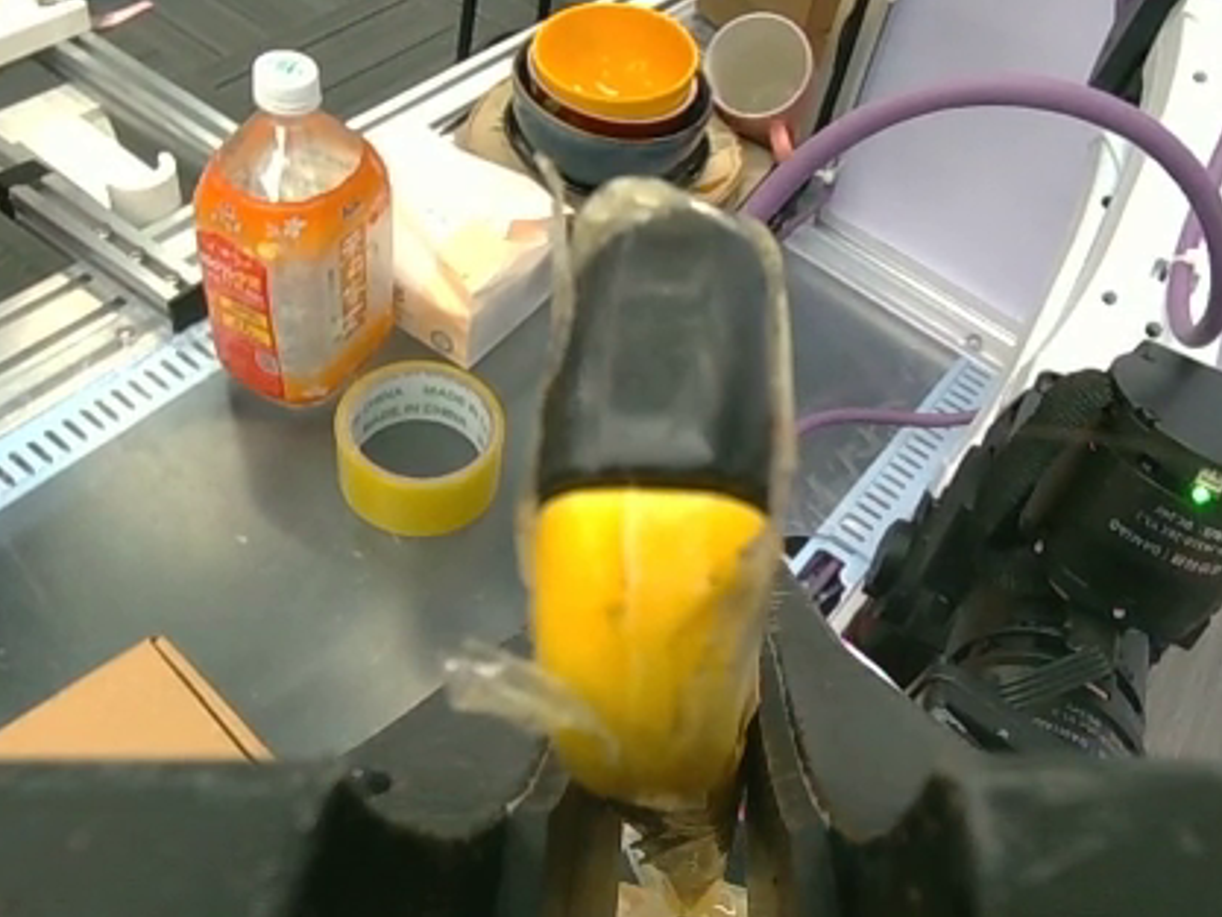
- how wide the orange bottle is? In mm, please. Number only.
= 96
- From the camera's point of view, which is nearer: the orange bottle or the tape roll?
= orange bottle
